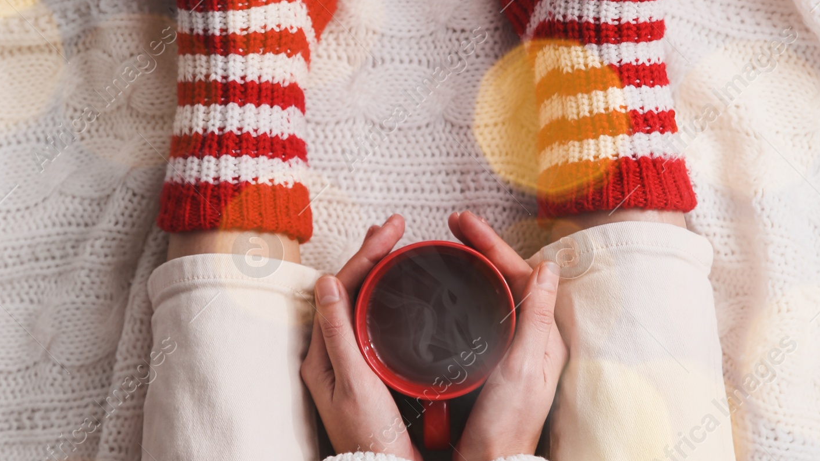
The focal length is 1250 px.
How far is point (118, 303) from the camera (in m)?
0.80
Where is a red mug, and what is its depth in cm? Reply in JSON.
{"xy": [433, 325], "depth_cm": 70.1}
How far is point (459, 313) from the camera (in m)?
0.70
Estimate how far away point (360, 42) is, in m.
0.84
